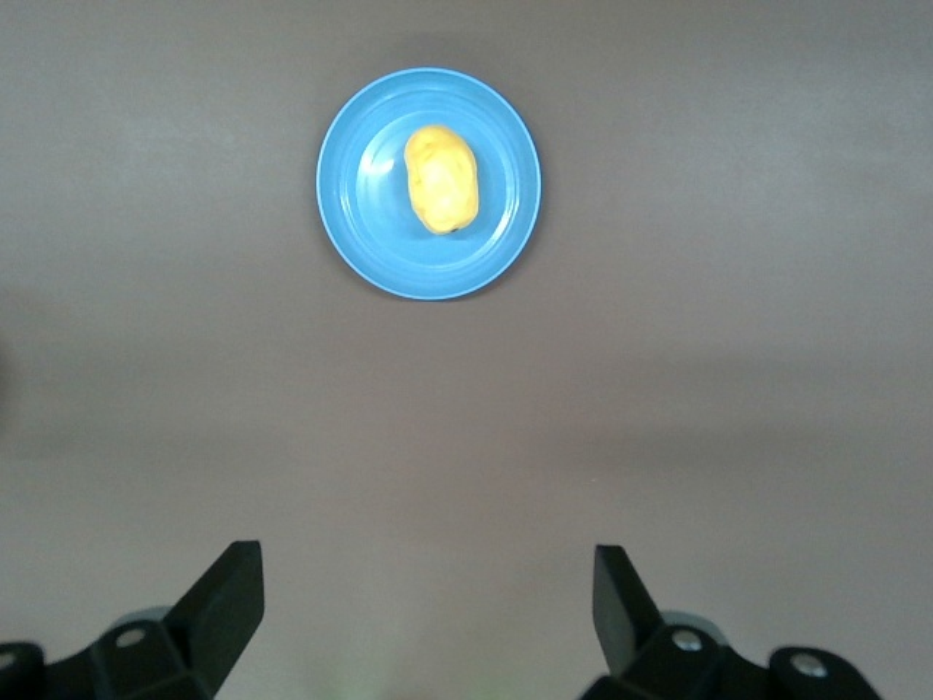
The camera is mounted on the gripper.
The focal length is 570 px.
The lateral move that lines the hand up with the plate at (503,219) is 45 mm right.
For the fingertips to be even with the potato, the arm must advance 329 mm.
To point straight at the potato, the robot's hand shifts in its camera picture up.
